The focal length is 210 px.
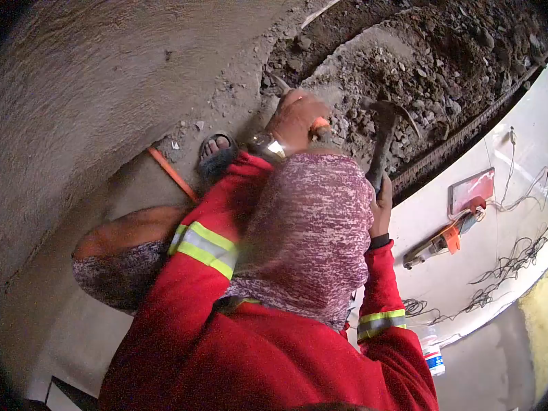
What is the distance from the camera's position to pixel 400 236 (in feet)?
1.871

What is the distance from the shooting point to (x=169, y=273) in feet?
0.840

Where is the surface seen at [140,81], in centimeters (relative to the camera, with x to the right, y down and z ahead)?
(-17.1, -15.7, 19.3)

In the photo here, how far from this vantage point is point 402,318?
317 mm

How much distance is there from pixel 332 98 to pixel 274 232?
37.6cm

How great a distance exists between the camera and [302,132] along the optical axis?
0.344 m

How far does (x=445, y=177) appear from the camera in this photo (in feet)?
1.436

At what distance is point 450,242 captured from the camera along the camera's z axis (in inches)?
19.60

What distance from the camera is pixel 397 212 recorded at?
52.8cm

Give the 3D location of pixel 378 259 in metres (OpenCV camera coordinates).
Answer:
(0.198, 0.102, 0.357)

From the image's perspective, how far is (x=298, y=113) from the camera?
33.1 cm

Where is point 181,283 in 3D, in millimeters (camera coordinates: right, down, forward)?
(-128, 106, 257)

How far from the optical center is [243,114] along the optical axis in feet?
1.624
